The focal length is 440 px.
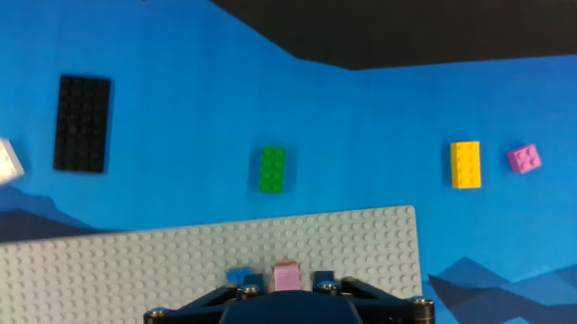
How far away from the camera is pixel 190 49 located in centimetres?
30.5

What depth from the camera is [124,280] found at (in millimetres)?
302

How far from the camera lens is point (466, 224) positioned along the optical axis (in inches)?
12.54

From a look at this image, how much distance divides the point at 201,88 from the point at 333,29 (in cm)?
10.2

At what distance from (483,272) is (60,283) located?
0.298m

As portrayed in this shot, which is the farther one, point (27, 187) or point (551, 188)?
point (551, 188)

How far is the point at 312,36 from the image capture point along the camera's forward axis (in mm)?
311

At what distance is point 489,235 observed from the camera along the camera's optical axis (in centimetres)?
32.0

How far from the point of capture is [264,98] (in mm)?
309

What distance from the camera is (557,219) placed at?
12.72 inches

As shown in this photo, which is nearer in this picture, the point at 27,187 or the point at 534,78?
the point at 27,187

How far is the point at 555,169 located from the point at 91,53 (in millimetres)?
342

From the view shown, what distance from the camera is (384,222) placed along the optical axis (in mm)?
312

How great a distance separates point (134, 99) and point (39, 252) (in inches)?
4.82

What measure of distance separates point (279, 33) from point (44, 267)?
228 mm

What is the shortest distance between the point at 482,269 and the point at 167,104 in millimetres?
255

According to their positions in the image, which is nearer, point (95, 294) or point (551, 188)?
point (95, 294)

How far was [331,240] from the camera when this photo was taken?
0.309 metres

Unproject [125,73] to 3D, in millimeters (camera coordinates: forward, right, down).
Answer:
(302, -112, -60)

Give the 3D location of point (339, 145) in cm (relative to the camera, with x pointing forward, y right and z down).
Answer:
(31.2, 3.6, -1.2)

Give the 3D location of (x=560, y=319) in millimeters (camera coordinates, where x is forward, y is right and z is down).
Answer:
(323, 202, 118)
